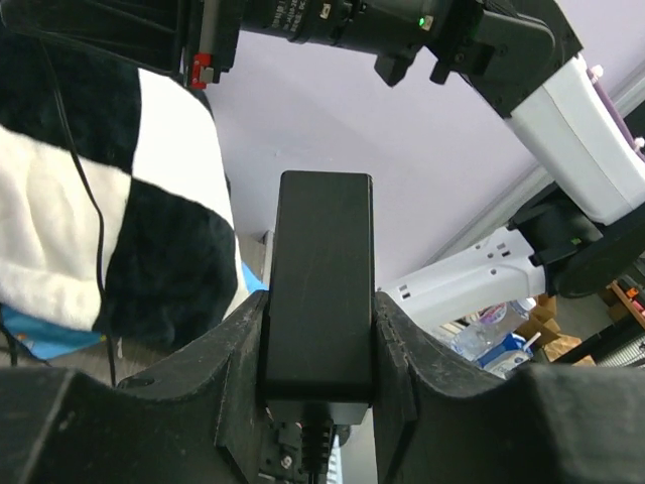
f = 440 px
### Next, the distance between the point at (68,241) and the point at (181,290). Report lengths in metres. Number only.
0.110

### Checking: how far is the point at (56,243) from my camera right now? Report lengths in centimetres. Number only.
36.0

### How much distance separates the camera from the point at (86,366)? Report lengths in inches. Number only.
16.1

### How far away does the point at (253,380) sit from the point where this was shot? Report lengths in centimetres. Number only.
10.7

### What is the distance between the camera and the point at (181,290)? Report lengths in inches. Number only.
16.8

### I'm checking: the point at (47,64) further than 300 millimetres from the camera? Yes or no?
yes

